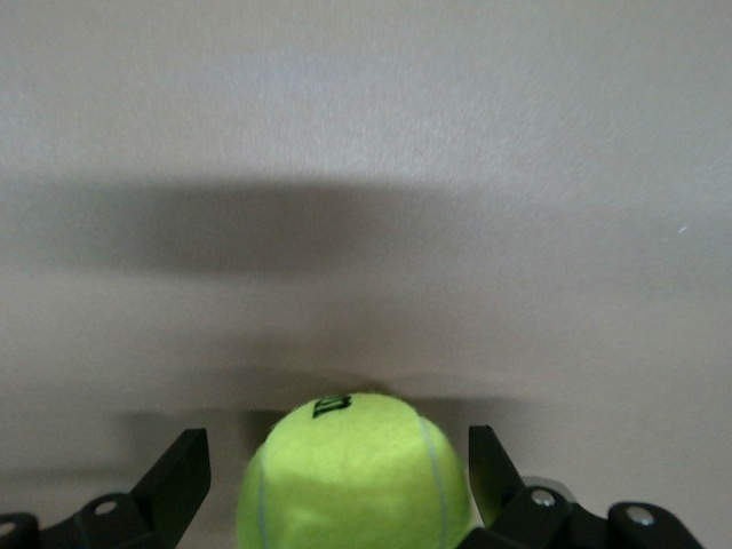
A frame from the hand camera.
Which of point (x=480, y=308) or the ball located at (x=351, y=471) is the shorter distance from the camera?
the ball located at (x=351, y=471)
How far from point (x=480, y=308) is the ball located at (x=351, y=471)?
approx. 7.0cm
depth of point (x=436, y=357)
approx. 15.8cm
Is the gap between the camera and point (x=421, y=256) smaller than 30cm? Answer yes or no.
yes
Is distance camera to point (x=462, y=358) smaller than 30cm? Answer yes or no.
yes
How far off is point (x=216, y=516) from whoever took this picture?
approx. 16.6cm
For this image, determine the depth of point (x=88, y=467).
approx. 16.0cm
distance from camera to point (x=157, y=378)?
approx. 15.4cm
